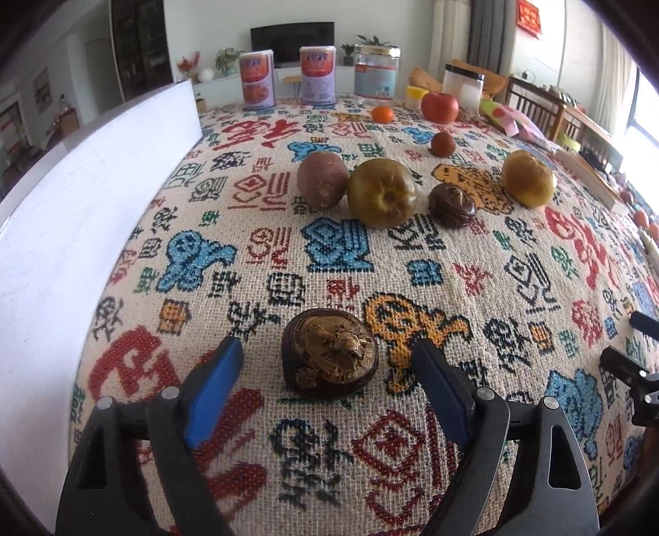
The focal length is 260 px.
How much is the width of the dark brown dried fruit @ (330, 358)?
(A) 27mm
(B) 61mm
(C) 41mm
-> (C)
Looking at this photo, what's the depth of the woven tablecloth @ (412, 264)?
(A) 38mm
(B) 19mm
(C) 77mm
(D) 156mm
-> (D)
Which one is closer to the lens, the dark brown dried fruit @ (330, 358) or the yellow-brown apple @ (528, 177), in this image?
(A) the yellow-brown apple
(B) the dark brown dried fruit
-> (B)
